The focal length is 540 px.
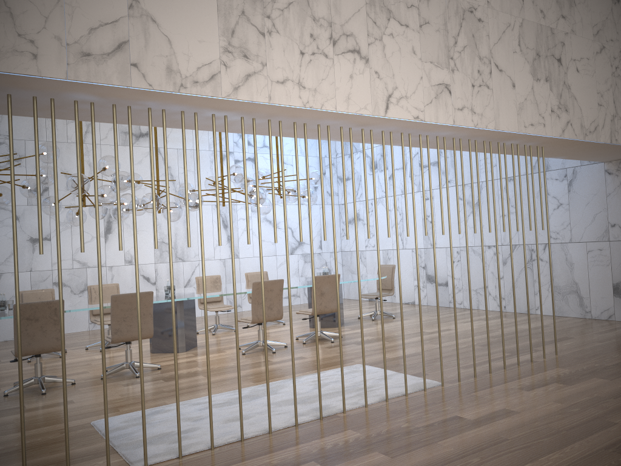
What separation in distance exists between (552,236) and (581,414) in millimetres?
5642

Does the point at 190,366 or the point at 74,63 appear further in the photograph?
the point at 190,366

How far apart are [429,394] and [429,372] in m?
0.86

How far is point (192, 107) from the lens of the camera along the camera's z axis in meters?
3.97

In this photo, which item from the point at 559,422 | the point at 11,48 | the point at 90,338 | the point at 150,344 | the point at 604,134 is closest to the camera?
the point at 11,48

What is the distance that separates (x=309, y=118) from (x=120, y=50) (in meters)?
1.65

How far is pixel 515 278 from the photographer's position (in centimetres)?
991

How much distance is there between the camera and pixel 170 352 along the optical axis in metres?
7.78

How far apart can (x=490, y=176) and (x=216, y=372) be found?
6595 mm

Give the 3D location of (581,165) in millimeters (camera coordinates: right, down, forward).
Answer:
(4431, -1106, 8800)

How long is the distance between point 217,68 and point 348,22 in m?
1.32

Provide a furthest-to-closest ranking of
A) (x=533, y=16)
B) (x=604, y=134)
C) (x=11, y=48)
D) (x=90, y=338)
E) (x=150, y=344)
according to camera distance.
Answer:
(x=90, y=338), (x=150, y=344), (x=604, y=134), (x=533, y=16), (x=11, y=48)

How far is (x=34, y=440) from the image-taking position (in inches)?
169

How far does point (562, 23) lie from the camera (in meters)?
6.22

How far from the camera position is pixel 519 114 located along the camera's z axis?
5.67 metres

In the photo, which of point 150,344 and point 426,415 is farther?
point 150,344

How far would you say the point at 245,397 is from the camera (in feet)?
16.8

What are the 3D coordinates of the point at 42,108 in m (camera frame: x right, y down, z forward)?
(-1.89, -0.88, 3.79)

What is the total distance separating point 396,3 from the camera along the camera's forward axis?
476 cm

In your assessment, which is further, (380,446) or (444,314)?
(444,314)

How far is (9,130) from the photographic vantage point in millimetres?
3267

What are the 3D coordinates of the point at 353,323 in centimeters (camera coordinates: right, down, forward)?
(79, 163, 975)

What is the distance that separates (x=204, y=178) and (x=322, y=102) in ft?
27.4
